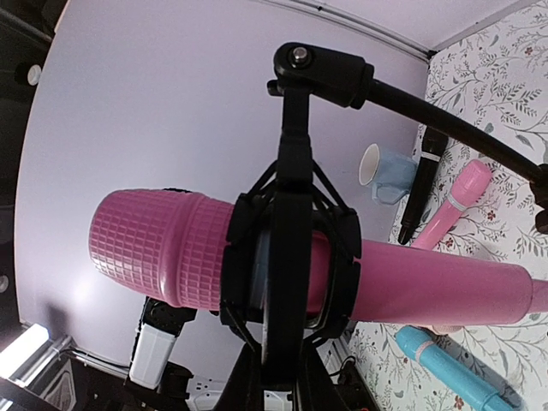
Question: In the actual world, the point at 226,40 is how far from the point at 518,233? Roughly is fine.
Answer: Approximately 65 cm.

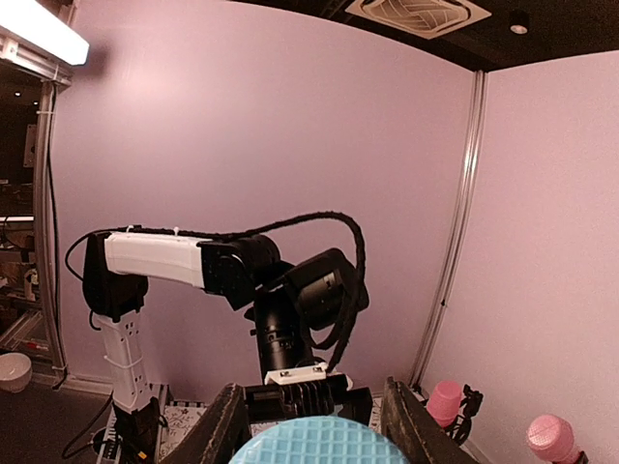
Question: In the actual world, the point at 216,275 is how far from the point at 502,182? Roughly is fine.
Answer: Approximately 70 cm.

